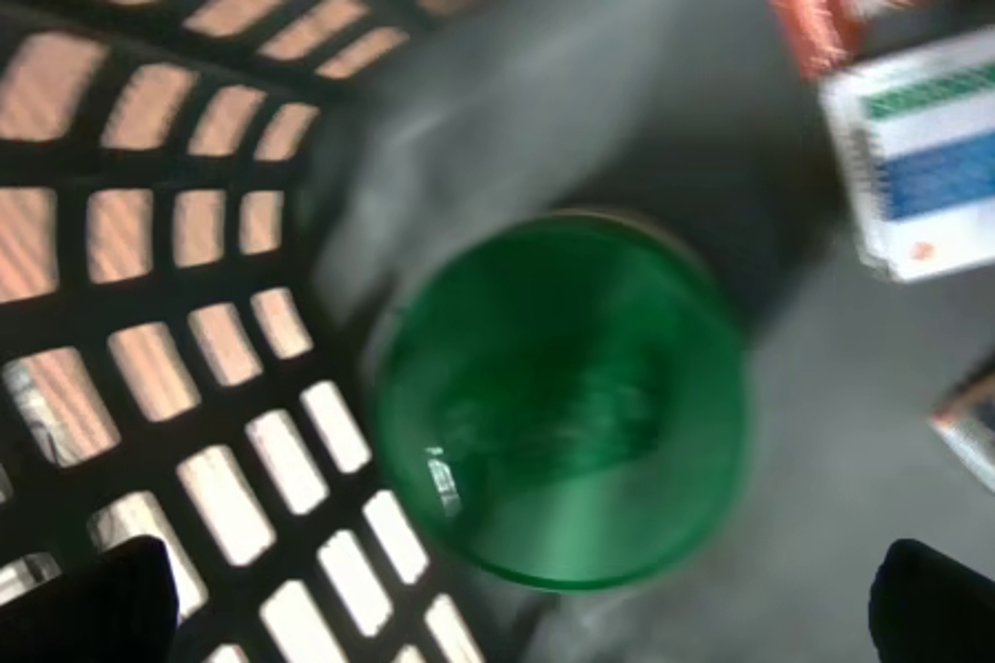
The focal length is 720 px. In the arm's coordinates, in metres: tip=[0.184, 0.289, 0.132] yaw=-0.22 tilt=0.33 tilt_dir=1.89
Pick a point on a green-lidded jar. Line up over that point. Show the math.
Green-lidded jar: at (563, 400)
Where the gripper would land: (546, 486)
Error right in the picture ≈ 0.003 m
Error up in the picture ≈ 0.016 m
Picture right, in the arm's axes = (cos(yaw), sin(yaw)) = (cos(-0.22), sin(-0.22)) = (0.976, -0.218)
Picture up, in the arm's axes = (-sin(yaw), cos(yaw)) = (0.218, 0.976)
Move = error right × picture right + error up × picture up = 0.003 × (0.976, -0.218) + 0.016 × (0.218, 0.976) = (0.006, 0.015) m
Target = tip + move = (0.184, 0.289) + (0.006, 0.015) = (0.190, 0.304) m
Distance to move = √(0.006² + 0.015²) = 0.016 m
Lined up to begin with (within 0.02 m)? 0.016 < 0.02, so yes
